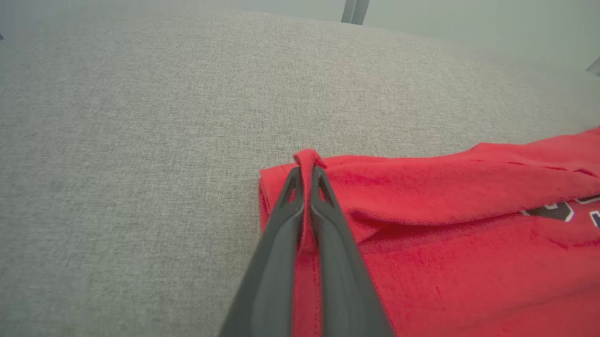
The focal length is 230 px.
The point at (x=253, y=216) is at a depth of 132 millimetres.
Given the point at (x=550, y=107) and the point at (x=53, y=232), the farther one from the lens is the point at (x=550, y=107).
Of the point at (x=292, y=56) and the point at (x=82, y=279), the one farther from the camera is the point at (x=292, y=56).
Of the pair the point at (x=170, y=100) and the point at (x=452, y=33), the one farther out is the point at (x=452, y=33).
